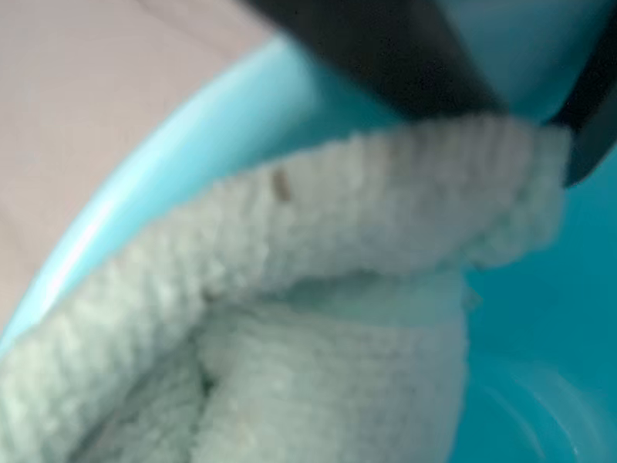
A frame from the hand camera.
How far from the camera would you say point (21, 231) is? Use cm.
30.6

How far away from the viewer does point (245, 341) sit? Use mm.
65

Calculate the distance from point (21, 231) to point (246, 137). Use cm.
29.4

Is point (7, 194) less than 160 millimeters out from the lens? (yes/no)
No.

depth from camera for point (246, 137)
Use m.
0.069

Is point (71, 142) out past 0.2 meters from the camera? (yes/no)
Yes.

